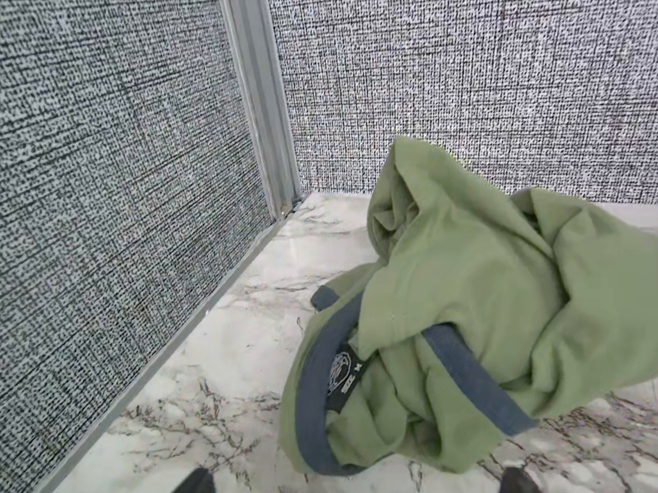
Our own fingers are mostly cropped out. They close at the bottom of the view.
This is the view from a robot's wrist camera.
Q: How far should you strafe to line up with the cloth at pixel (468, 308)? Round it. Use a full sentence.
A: The left/right gap between the gripper fingers and the cloth at pixel (468, 308) measures 6cm right.
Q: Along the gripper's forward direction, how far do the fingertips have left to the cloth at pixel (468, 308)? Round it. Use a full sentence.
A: The cloth at pixel (468, 308) lies ahead of the gripper tips, along the gripper axis, by 9cm.
